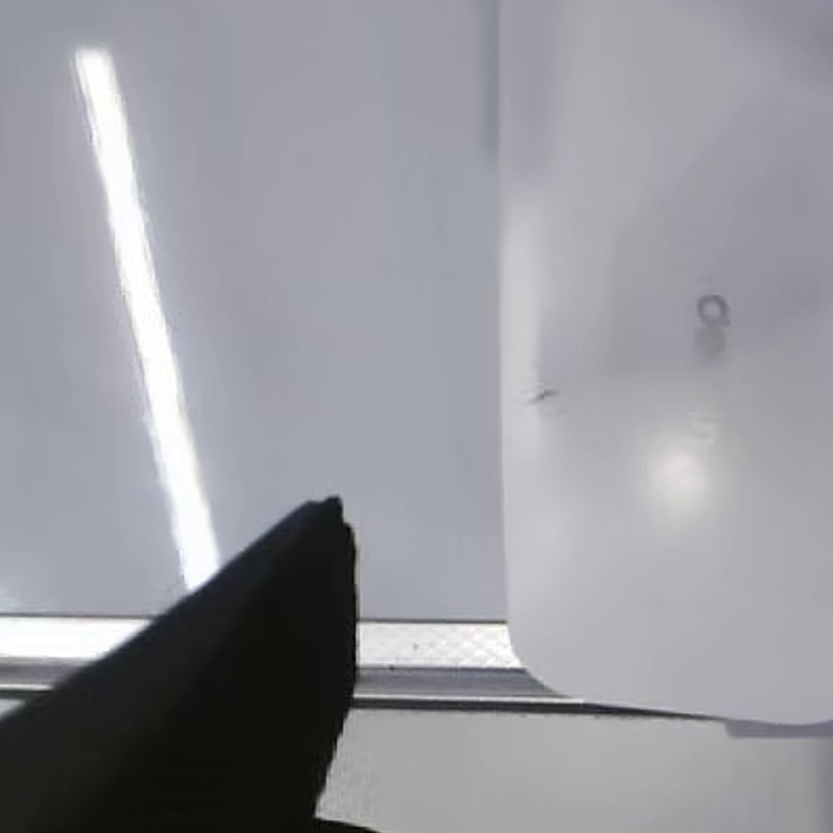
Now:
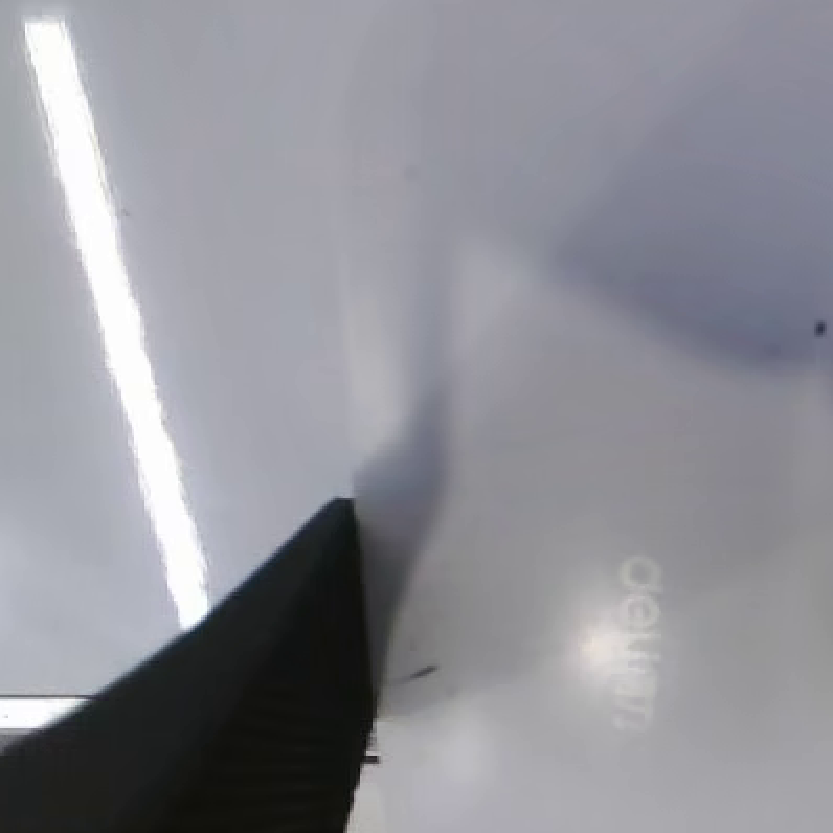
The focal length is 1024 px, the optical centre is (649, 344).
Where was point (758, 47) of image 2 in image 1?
out of view
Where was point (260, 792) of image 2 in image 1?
on the gripper
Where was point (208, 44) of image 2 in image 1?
out of view
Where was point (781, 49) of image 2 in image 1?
out of view
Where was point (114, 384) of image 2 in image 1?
out of view
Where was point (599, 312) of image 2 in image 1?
out of view
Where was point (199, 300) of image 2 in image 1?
[48, 102]
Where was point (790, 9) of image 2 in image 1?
out of view
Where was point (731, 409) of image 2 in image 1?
out of view
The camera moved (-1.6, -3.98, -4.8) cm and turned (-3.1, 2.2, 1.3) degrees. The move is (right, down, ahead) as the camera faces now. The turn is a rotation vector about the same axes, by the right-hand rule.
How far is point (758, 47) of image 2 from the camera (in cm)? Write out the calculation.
In image 1: out of view, so can't triangulate
Estimated depth ~ 9.4 cm
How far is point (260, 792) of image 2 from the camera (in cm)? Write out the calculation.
In image 1: it moves with the camera, so can't triangulate
Estimated depth ~ 8.1 cm
